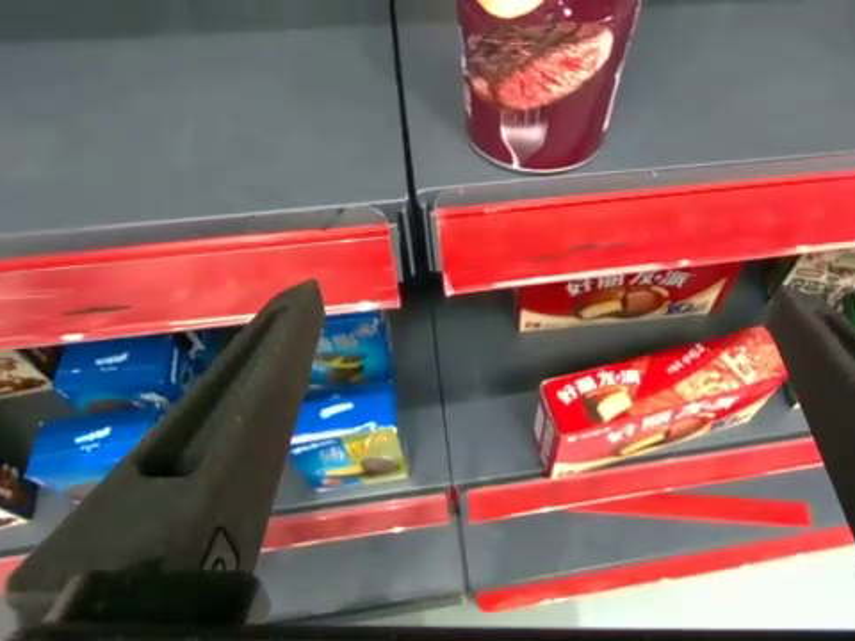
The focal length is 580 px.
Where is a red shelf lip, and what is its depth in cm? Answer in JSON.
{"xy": [517, 243], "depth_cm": 25.2}
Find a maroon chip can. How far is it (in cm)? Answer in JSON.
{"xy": [544, 45], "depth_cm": 20.4}
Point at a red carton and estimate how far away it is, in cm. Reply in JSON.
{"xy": [624, 408], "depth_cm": 50.5}
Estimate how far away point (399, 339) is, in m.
0.655
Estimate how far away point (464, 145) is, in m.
0.260
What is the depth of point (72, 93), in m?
0.278
